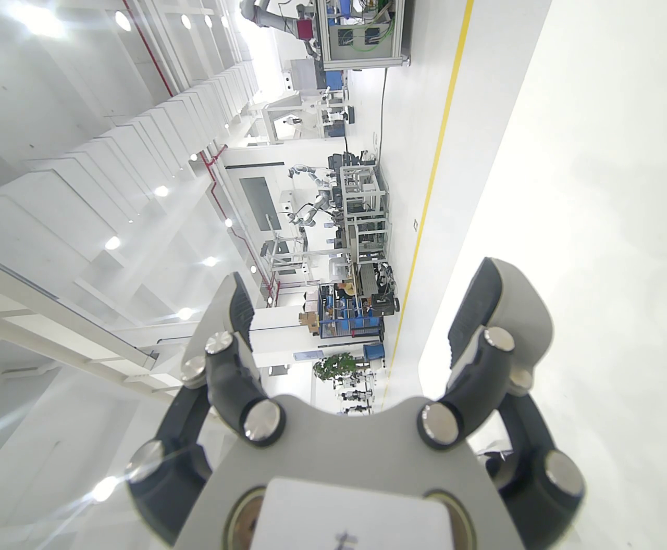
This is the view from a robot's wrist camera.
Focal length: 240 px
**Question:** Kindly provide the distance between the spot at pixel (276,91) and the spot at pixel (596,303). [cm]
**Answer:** 690.4 cm.

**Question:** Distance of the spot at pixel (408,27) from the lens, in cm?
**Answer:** 248.5 cm.

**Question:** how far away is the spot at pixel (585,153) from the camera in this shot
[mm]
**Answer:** 209 mm.

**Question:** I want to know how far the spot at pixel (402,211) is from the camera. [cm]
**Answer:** 338.5 cm.

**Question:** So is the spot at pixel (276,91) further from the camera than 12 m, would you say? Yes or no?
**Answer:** No.

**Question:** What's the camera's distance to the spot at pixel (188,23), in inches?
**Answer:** 148.9 in.

